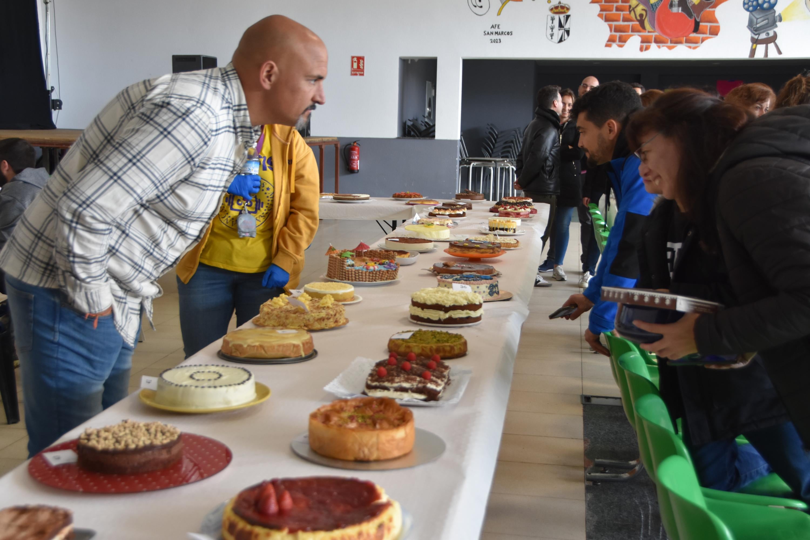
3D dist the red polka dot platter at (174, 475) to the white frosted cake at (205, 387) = 0.34 metres
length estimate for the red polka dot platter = 0.40 metres
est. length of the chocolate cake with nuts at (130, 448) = 0.21 metres
